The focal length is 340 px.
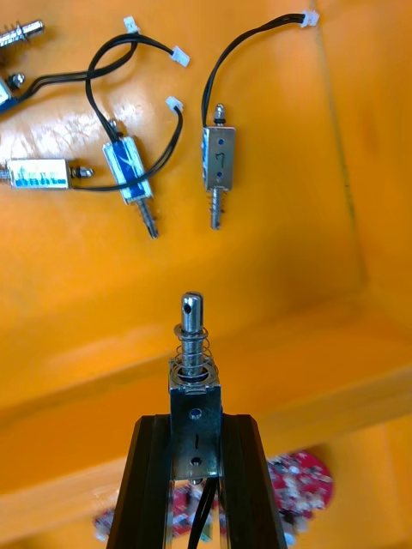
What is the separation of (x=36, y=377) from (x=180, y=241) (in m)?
0.13

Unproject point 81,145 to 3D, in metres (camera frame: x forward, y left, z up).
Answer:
(0.171, 0.059, 0.062)

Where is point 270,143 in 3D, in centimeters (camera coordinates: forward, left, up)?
(17.7, -3.8, 6.4)

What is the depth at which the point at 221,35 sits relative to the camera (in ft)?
0.52

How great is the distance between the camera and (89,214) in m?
0.18

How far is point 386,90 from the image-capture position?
0.441ft

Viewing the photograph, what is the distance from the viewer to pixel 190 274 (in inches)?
7.84

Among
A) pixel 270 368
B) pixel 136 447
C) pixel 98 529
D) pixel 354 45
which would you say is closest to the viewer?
pixel 136 447

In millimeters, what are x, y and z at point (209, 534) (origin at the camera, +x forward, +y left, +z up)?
(254, -8, -205)

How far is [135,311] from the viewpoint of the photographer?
0.20m

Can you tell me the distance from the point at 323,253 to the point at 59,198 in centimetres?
15.2

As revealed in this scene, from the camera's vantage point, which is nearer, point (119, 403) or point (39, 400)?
point (119, 403)

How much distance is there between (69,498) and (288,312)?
6.16 inches

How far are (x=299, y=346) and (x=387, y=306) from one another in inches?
2.13

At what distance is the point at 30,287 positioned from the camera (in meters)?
0.20

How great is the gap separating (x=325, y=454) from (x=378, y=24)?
27.0 centimetres

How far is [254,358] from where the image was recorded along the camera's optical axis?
190 mm

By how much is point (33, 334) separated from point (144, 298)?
0.07 meters

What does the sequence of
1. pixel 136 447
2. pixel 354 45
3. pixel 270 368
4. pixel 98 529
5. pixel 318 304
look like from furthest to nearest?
pixel 98 529 > pixel 318 304 > pixel 270 368 > pixel 354 45 > pixel 136 447

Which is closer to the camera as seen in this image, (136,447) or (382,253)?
(136,447)

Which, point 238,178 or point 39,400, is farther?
point 39,400

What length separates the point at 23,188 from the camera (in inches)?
6.94

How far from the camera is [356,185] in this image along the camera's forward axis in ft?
0.60
